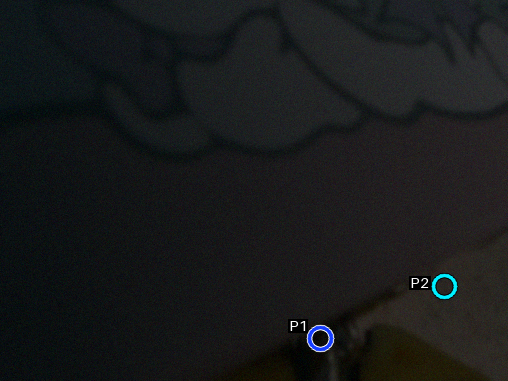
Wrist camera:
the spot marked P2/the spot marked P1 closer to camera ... The spot marked P1.
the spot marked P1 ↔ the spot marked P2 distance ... 8.0 centimeters.
